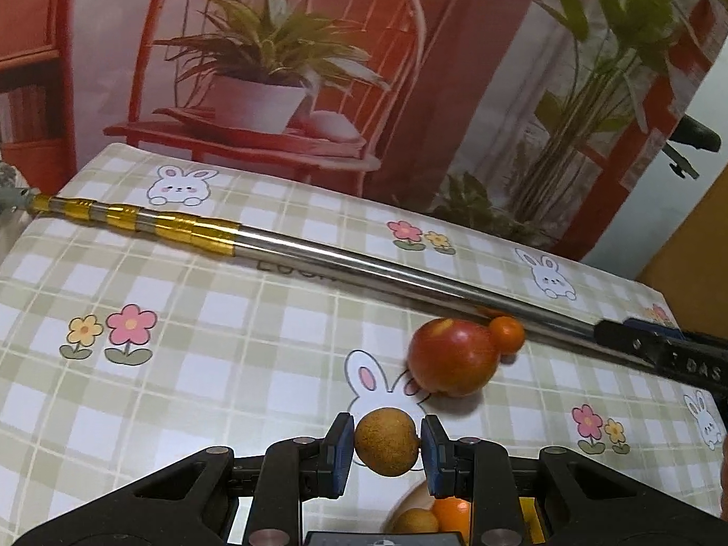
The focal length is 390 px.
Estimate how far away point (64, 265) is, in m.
0.257
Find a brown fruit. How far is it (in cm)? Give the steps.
Position in the image: (385, 435)
Edge pixels: (386, 408), (386, 476)
Size in the image = 476 - 408 = 68 px
Physical size ≈ 2.5 cm
Depth = focal length * physical size / size in the image = 390 * 2.5 / 68 = 14.3 cm
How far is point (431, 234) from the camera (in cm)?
45.1
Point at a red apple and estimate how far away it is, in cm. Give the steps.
Position in the image: (452, 356)
Edge pixels: (409, 349), (497, 366)
Size in the image = sqrt((497 - 409)^2 + (366 - 349)^2) = 90 px
Physical size ≈ 6.7 cm
Depth = focal length * physical size / size in the image = 390 * 6.7 / 90 = 29.0 cm
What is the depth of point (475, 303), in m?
0.358
